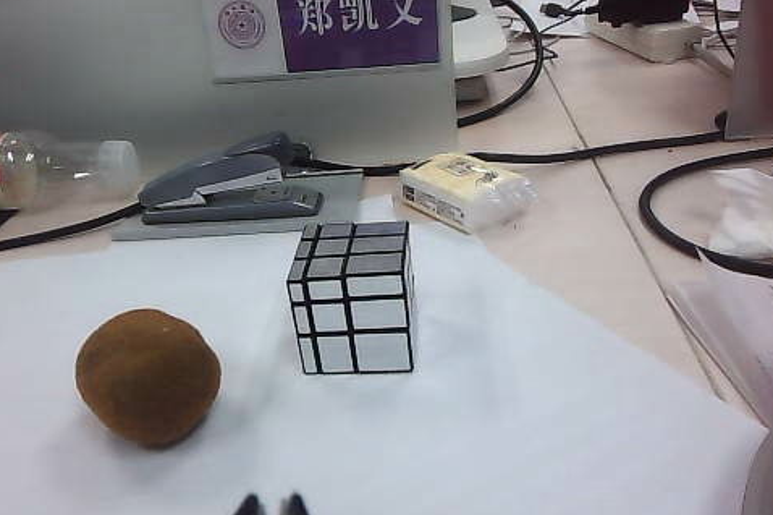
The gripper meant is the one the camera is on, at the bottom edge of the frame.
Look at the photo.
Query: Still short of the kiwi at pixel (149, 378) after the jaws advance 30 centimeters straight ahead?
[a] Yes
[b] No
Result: [b] No
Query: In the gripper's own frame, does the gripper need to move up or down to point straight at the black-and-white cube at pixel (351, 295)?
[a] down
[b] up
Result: [a] down
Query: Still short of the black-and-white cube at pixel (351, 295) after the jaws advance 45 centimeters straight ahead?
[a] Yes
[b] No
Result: [b] No
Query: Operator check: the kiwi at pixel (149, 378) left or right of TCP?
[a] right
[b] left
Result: [b] left
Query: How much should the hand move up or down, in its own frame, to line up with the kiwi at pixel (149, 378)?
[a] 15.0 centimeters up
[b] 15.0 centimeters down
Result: [b] 15.0 centimeters down
